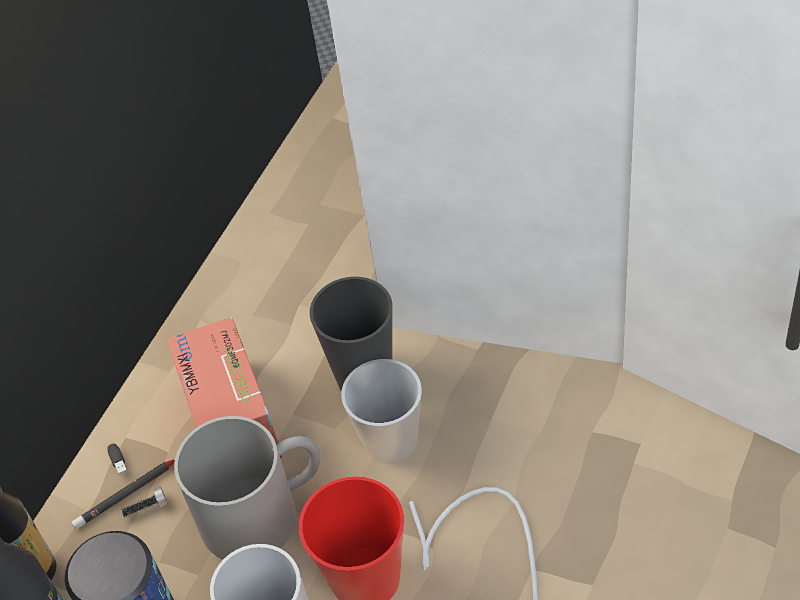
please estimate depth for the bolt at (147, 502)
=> Approximately 1.34 metres
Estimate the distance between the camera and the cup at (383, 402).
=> Approximately 1.36 metres
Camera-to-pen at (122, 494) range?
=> Approximately 1.35 metres
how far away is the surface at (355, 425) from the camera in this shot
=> Approximately 1.31 metres
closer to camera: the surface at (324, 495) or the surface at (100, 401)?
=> The surface at (324, 495)
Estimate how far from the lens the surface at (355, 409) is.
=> Approximately 1.34 metres
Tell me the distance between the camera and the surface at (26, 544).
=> Approximately 1.25 metres
